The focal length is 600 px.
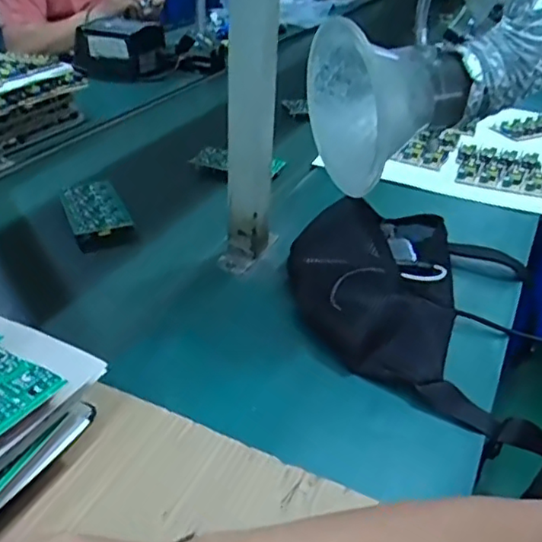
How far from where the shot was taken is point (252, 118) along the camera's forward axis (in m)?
0.633

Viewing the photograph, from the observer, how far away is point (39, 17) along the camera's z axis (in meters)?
1.573

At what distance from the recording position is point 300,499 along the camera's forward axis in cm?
46.2

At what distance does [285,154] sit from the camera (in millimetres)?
1182

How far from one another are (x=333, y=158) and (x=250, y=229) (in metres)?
0.125

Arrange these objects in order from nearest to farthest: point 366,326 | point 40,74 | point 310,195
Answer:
1. point 366,326
2. point 310,195
3. point 40,74

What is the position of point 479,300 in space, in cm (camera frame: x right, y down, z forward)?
(24.7, 3.5, 71.2)

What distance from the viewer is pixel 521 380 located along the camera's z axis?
5.153 ft

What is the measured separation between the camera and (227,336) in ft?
2.098

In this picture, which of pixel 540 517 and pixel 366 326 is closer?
pixel 540 517

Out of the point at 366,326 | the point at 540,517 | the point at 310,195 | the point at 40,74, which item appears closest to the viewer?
the point at 540,517

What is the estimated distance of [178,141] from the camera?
0.967 m

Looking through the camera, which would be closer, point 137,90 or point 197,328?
point 197,328

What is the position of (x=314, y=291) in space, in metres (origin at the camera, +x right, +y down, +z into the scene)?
(0.045, 0.022, 0.622)

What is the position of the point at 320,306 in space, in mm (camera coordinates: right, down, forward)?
(50, 36, 612)

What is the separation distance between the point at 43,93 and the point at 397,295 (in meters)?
0.717

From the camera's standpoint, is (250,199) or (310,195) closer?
(250,199)

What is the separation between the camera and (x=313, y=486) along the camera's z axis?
46.9 centimetres

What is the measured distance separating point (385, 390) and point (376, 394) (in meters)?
0.010

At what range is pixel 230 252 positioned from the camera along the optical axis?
734mm

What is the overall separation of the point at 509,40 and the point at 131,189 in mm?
516

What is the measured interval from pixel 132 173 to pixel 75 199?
0.106 m

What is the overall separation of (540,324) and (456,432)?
1.243 m
